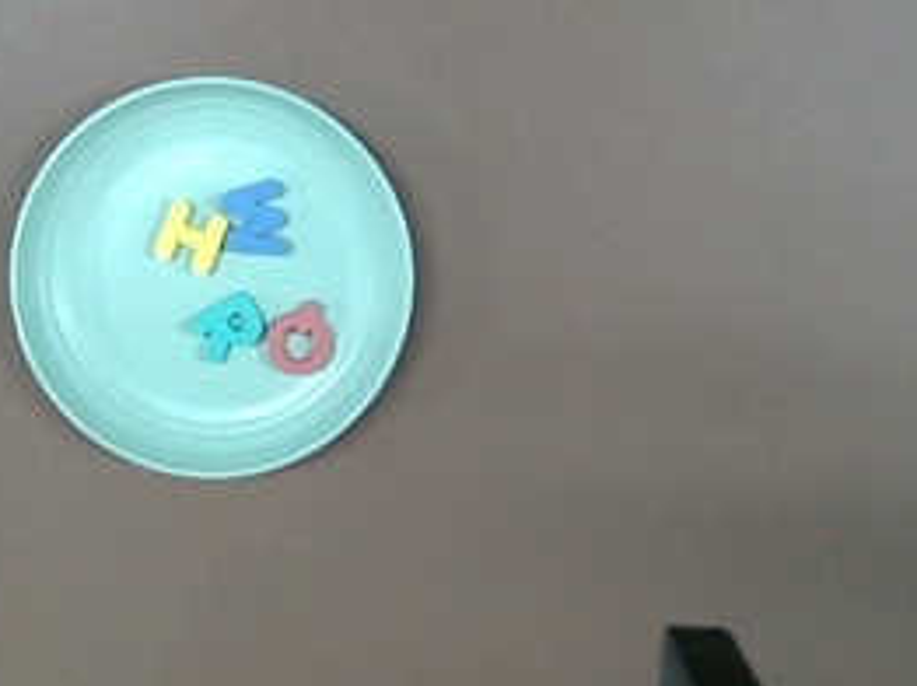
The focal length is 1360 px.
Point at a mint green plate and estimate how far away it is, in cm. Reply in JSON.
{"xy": [124, 365], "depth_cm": 68.6}
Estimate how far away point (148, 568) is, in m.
0.699
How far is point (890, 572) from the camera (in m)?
0.709
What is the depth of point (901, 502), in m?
0.708
